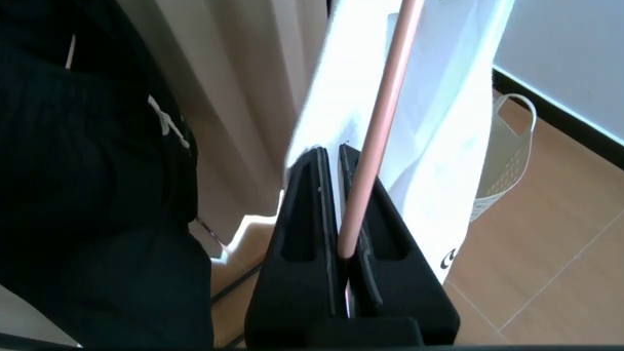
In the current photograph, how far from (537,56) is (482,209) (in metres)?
0.665

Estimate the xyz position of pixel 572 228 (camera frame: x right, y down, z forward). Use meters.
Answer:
(0.935, 0.190, 1.193)

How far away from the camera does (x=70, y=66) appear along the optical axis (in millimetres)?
444

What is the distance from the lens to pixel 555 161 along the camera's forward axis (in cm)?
133.3

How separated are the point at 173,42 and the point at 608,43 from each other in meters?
1.281

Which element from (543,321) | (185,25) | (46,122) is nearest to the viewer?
(46,122)

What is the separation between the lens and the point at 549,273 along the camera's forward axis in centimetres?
111.9

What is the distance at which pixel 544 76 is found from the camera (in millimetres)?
1272

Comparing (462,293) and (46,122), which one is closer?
(46,122)

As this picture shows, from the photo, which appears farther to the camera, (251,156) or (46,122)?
(251,156)

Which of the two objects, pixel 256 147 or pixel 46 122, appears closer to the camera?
pixel 46 122

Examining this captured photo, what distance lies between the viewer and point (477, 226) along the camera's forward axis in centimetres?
123.2

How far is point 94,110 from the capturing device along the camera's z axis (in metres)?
0.446

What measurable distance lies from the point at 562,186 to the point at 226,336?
4.447ft

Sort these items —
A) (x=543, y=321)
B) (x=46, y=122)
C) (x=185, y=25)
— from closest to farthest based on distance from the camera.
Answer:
(x=46, y=122), (x=185, y=25), (x=543, y=321)

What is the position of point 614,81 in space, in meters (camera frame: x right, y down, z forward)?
(0.989, -0.308, 1.089)

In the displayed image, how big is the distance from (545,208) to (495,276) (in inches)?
13.68

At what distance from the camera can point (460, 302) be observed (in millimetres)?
1098

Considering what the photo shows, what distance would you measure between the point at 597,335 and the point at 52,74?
145.4 centimetres

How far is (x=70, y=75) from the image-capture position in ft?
1.352

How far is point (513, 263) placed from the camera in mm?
1150

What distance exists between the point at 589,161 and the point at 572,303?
23.31 inches

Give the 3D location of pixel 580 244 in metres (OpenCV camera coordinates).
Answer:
(0.936, 0.242, 1.157)
